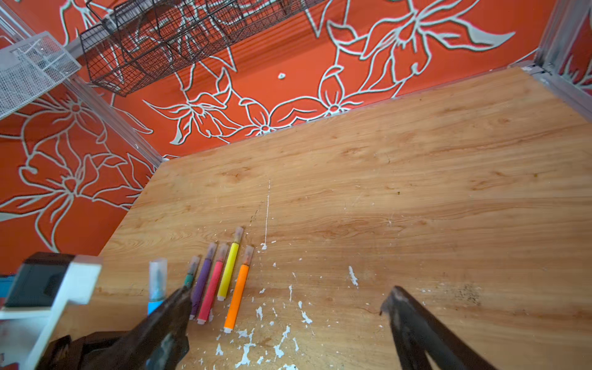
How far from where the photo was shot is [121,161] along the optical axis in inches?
29.71

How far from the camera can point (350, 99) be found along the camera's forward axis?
1.928ft

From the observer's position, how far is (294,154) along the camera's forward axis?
21.66 inches

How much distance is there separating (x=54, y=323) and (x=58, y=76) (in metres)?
0.661

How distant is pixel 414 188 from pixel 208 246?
435mm

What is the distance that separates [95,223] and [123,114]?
36.0cm

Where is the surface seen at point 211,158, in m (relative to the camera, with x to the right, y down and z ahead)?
(-0.269, -0.066, 0.713)

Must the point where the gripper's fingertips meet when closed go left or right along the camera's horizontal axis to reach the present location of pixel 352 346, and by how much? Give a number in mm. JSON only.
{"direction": "right", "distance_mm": 82}

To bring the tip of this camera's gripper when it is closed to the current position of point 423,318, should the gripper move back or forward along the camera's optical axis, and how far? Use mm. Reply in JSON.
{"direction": "back", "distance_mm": 23}

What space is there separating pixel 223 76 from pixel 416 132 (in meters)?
0.519

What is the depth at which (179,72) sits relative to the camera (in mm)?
602

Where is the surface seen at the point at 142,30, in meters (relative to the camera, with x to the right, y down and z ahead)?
(-0.368, -0.350, 0.521)

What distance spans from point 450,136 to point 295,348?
0.439m

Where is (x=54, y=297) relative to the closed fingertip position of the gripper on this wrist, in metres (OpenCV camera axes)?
(-0.174, 0.032, 0.060)

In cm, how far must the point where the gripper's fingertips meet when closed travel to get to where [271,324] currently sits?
27.5

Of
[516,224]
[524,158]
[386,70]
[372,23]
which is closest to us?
[516,224]

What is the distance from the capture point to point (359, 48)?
498 mm

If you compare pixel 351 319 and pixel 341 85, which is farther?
pixel 341 85

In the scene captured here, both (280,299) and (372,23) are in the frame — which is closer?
(280,299)

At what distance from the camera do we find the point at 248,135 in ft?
2.385

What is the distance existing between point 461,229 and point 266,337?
32.1 cm

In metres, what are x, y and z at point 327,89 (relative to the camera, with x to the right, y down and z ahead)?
(0.106, -0.234, 0.579)

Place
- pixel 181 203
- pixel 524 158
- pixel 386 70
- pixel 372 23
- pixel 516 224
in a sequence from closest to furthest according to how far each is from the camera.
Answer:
pixel 516 224
pixel 524 158
pixel 372 23
pixel 386 70
pixel 181 203

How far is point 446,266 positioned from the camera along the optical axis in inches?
10.99

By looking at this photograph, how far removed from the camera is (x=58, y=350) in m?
0.192

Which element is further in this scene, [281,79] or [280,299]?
[281,79]

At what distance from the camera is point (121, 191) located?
0.740 metres
